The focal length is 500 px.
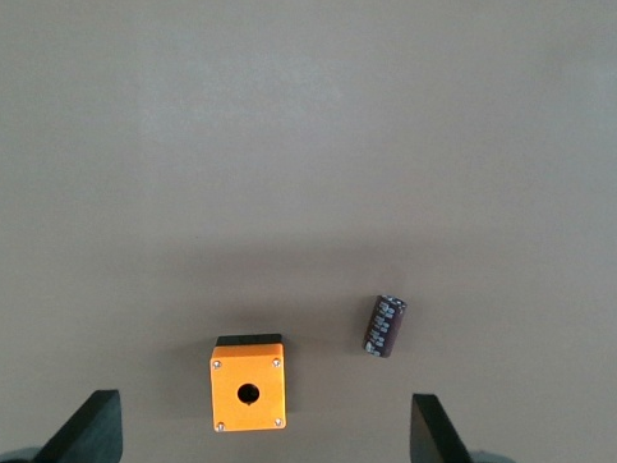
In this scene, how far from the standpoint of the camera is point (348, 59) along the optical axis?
0.511 metres

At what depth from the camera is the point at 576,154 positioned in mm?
543

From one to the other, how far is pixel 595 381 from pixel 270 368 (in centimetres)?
39.1

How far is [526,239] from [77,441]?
1.734 feet

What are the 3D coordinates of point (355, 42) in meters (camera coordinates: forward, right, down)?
(0.509, 0.049, -0.196)

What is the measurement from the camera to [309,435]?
1.862ft

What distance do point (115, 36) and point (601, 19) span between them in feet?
1.671

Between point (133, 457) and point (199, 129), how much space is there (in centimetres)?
37.3

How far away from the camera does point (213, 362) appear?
0.486 metres

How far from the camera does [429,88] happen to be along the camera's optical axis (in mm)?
522

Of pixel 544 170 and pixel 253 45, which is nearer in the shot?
pixel 253 45

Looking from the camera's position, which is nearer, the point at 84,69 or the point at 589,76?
the point at 84,69

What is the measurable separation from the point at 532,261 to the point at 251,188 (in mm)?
324

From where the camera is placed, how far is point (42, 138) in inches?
19.69

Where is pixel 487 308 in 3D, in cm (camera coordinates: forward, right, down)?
(56.1, 20.2, 8.7)

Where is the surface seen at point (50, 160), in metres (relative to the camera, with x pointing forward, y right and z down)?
(0.504, -0.266, -0.073)

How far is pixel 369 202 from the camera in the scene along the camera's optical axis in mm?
534

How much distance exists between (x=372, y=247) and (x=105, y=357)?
12.42 inches

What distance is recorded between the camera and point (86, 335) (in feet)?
1.746

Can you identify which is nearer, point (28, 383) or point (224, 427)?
point (224, 427)

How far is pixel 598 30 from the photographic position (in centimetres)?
52.5
